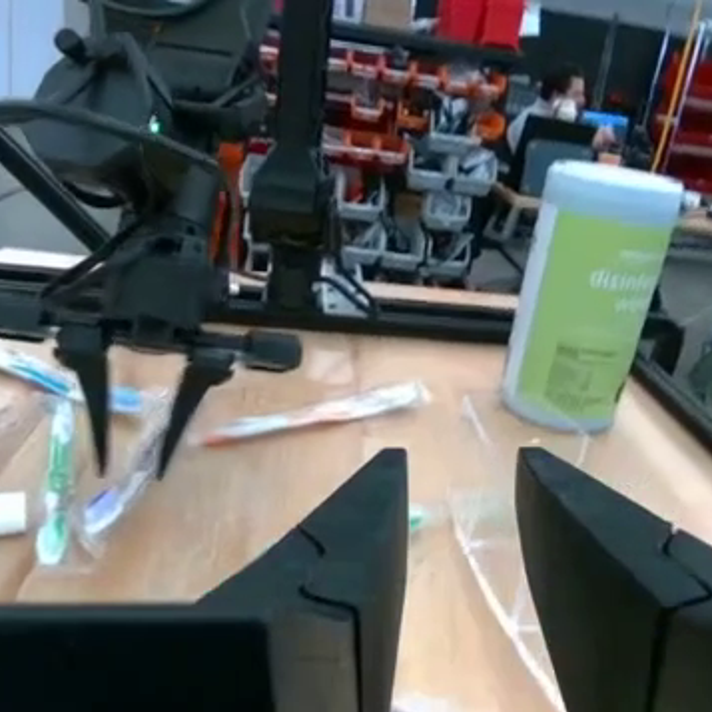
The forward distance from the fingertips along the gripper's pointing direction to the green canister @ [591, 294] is 39.7 centimetres.
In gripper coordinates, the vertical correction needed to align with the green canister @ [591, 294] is 7.2 centimetres down.
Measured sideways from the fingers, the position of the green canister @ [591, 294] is 14.0 centimetres right.
